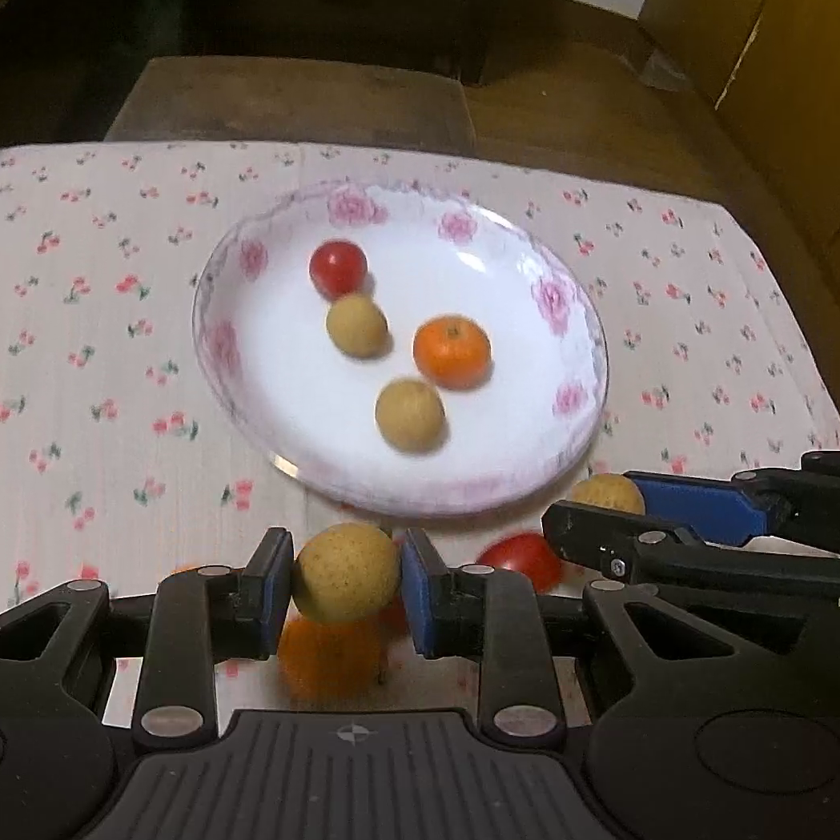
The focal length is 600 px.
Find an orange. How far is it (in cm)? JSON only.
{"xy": [452, 351], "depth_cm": 25.8}
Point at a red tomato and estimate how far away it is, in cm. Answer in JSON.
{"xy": [337, 266], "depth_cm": 27.5}
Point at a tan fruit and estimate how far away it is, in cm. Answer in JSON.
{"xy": [346, 573], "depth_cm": 14.2}
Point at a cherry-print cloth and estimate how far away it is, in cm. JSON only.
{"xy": [34, 362], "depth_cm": 25.6}
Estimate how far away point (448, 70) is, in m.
0.964
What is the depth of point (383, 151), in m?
0.373
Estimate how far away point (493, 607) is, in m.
0.094
